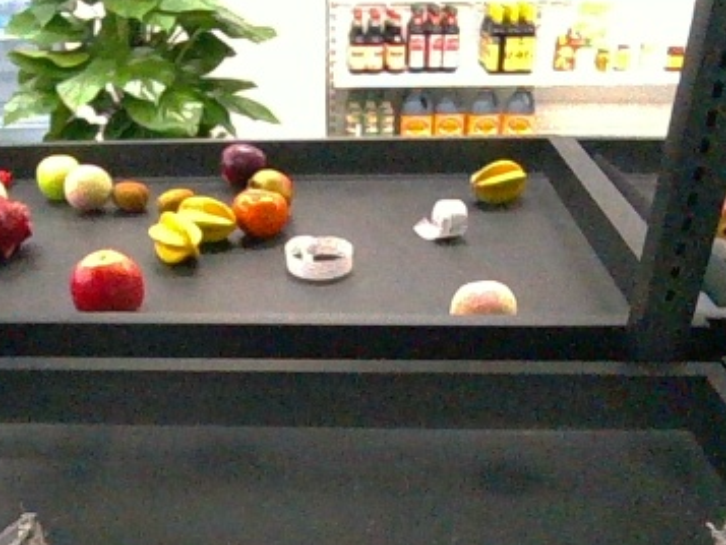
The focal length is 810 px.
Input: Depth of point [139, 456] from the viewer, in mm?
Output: The depth is 763 mm.
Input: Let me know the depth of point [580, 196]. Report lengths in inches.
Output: 52.7 in, roughly.
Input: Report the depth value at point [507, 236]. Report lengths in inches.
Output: Approximately 50.4 in.
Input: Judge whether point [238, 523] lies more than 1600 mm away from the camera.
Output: no
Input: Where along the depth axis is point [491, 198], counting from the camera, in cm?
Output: Maybe 139.2 cm.
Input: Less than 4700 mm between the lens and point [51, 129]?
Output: yes
